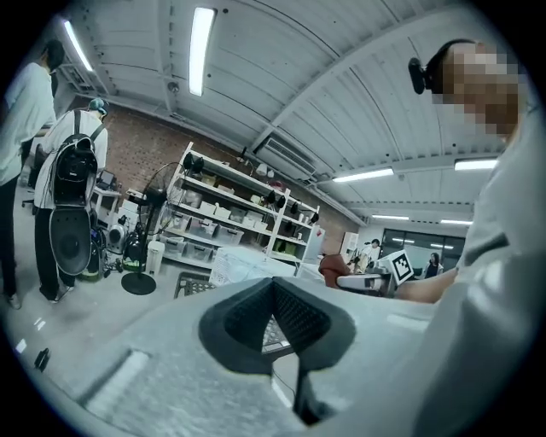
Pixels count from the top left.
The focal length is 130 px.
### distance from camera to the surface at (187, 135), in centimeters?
~200.8 cm

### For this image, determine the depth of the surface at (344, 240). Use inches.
~177.3 in

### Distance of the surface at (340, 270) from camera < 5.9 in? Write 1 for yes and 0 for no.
0

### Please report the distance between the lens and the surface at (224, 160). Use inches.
~96.1 in

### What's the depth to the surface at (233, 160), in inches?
~99.5 in

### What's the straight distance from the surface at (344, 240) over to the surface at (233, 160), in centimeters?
~461.0 cm

